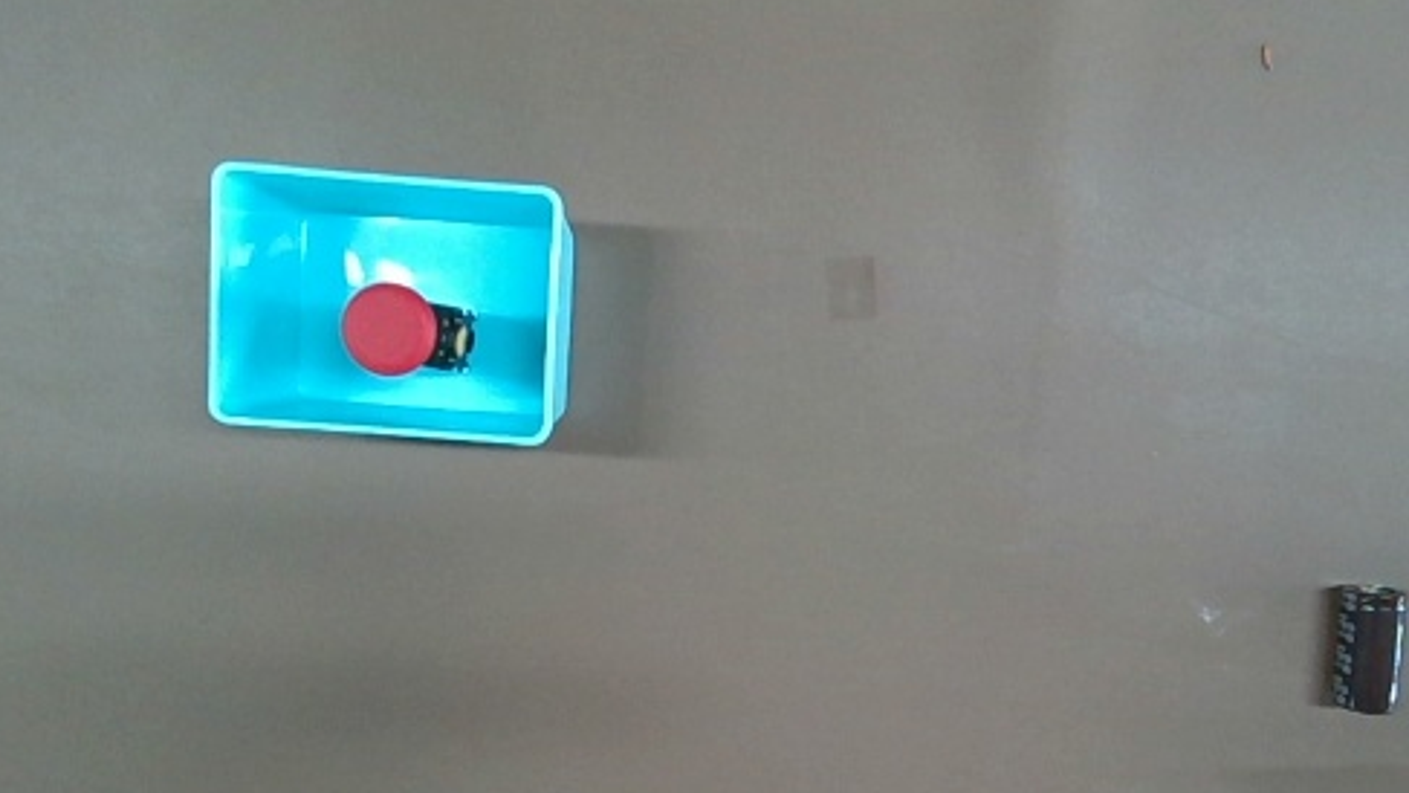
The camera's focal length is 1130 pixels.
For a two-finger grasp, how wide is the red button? 3.7 centimetres
